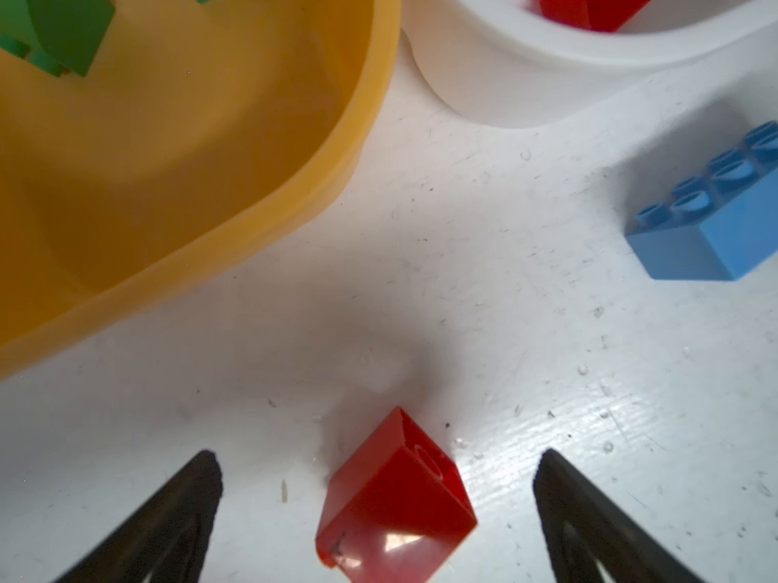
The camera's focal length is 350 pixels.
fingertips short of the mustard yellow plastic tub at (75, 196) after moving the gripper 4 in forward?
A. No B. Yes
A
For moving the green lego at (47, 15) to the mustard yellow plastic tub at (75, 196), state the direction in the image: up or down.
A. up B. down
B
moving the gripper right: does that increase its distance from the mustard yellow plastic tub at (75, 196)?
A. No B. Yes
B
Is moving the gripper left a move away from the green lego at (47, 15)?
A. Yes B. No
B
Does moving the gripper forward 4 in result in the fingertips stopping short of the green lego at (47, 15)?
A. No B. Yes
A
